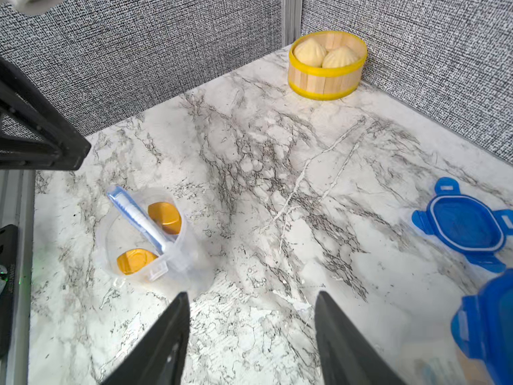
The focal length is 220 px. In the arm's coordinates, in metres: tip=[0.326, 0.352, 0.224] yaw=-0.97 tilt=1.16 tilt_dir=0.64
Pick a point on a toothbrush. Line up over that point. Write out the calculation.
Toothbrush: at (119, 197)
Spot straight below the gripper: (271, 352)
Offset right in the image ≈ -0.126 m
Offset up in the image ≈ 0.092 m
Image right, in the arm's axes = (cos(yaw), sin(yaw)) = (cos(-0.97), sin(-0.97)) = (0.565, -0.825)
Image up, in the arm's axes = (-sin(yaw), cos(yaw)) = (0.825, 0.565)
Move = offset right * image right + offset up * image up = -0.126 * (0.565, -0.825) + 0.092 * (0.825, 0.565) = (0.005, 0.156) m
Target = tip + move = (0.326, 0.352) + (0.005, 0.156) = (0.331, 0.508) m
Distance to move = sqrt(0.005^2 + 0.156^2) = 0.156 m
Lined up to begin with (within 0.02 m)? 0.156 >= 0.02, so no
